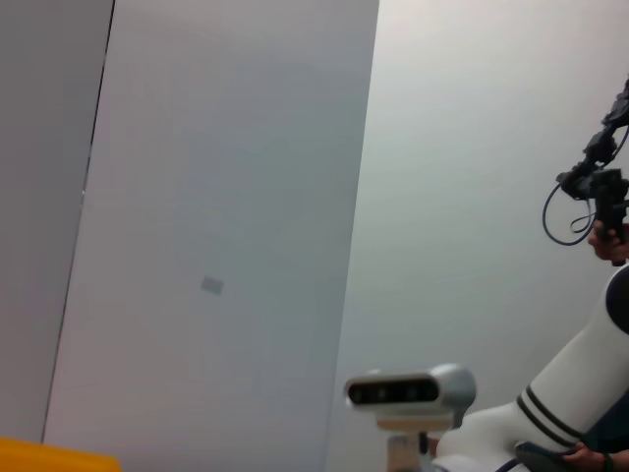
From the viewpoint of this photo, pixel <226, 332> is 34.3 in away.
The straight-line distance between pixel <515, 124> and pixel <603, 42> is 16.5 in.
The estimated depth of pixel <172, 210> from the camera is 34.5 in.
